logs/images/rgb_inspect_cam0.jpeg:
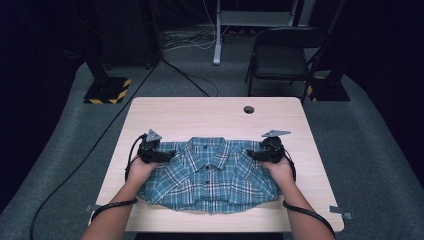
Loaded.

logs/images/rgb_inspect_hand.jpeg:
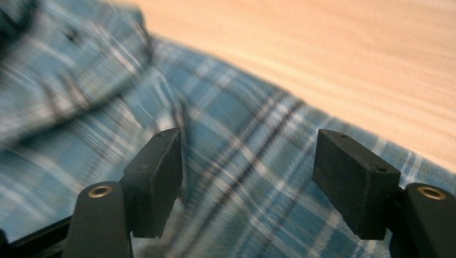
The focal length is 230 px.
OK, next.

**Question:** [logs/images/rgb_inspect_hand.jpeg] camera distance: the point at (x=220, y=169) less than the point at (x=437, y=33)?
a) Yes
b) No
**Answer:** a

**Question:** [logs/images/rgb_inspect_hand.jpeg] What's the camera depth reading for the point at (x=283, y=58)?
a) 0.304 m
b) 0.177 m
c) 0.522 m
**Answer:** b

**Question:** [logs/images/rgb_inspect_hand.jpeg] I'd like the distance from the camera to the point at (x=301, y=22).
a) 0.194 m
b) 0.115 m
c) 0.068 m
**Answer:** a

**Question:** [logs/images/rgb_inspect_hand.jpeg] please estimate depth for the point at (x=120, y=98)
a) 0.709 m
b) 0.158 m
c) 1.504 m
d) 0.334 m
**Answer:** b

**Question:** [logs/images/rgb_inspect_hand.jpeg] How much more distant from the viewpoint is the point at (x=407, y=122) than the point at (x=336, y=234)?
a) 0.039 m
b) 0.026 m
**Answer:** a

